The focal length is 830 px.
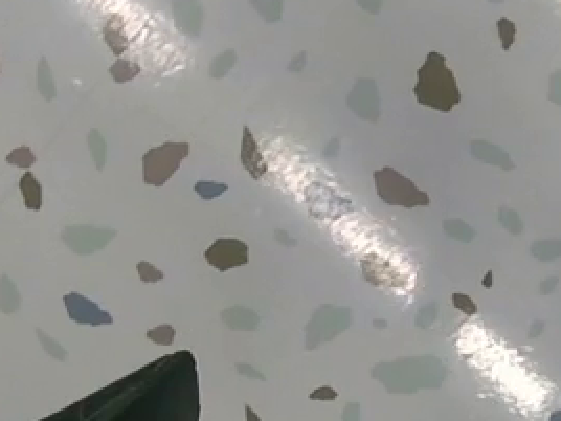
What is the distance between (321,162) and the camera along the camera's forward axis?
0.294 metres

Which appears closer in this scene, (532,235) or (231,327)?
(532,235)

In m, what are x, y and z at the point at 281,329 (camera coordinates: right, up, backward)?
(0.001, -0.044, -0.310)

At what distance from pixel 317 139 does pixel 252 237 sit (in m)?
0.044

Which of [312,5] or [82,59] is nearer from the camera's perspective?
[312,5]

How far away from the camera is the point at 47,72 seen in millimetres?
312

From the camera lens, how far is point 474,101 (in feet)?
0.906

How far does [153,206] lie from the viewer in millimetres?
313

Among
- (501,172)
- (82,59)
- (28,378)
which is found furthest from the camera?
(28,378)

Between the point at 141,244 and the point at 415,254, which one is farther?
the point at 141,244

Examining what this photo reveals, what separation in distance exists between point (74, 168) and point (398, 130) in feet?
0.388

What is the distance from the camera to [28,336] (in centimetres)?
33.6

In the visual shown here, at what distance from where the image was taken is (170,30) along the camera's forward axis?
29.8 centimetres

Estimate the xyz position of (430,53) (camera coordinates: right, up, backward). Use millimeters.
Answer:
(50, 53, -277)

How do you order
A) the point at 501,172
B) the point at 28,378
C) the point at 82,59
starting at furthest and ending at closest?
the point at 28,378 → the point at 82,59 → the point at 501,172

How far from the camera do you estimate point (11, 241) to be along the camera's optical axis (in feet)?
1.080

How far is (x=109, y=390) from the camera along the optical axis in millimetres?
129

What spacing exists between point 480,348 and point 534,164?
0.070 meters

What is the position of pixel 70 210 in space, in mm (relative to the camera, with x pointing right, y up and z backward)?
(-75, -1, -321)

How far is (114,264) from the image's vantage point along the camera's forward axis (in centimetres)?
32.1

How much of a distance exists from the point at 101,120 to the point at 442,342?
14.5 cm

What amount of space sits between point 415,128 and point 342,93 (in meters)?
0.028

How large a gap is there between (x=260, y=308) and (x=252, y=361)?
2.1 cm
